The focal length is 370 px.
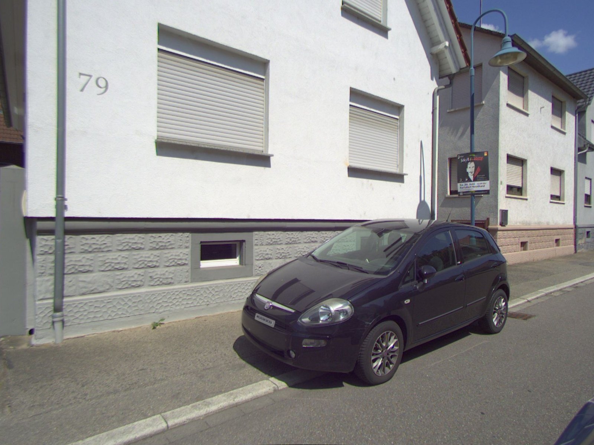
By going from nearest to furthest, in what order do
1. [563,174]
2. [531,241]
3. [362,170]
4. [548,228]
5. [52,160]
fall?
1. [52,160]
2. [362,170]
3. [531,241]
4. [548,228]
5. [563,174]

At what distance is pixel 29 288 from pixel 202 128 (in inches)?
113

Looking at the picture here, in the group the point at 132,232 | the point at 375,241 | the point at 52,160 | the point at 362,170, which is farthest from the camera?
the point at 362,170

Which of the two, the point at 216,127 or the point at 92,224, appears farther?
the point at 216,127

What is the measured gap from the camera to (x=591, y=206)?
1792 cm

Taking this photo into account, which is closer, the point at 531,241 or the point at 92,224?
the point at 92,224

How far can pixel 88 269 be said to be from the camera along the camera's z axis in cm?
445

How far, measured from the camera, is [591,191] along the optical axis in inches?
713

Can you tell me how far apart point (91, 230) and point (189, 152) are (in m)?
1.57

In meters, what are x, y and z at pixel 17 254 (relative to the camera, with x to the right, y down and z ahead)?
(-3.21, 0.36, 4.31)

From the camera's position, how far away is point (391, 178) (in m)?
7.84

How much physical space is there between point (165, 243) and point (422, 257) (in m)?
3.30

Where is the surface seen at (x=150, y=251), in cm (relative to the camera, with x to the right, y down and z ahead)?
(-192, 36, 490)

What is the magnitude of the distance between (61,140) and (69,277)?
1506mm

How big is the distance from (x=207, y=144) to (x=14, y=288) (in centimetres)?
290

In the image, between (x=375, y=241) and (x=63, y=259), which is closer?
(x=63, y=259)

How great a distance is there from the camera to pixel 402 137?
814 centimetres

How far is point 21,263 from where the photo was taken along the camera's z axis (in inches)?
171

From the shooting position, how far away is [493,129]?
11.5 meters

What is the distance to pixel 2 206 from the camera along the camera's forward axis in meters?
4.23

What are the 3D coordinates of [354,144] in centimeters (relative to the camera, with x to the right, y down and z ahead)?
(115, -149, 731)

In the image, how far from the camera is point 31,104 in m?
4.05

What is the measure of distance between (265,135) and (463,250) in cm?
342
